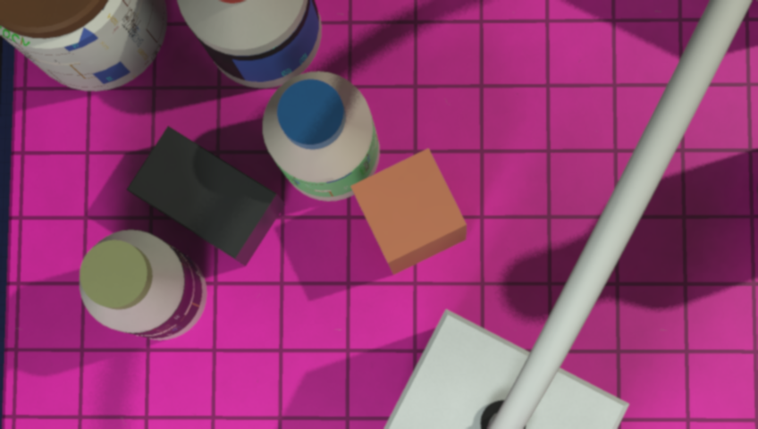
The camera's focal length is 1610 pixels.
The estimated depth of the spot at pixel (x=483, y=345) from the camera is 0.705 m.
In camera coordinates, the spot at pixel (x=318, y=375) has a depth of 0.815 m.
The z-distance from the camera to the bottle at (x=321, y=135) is 0.721 m.
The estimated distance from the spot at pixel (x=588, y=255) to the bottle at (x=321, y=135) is 0.231 m.
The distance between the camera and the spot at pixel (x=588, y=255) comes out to 0.515 m.
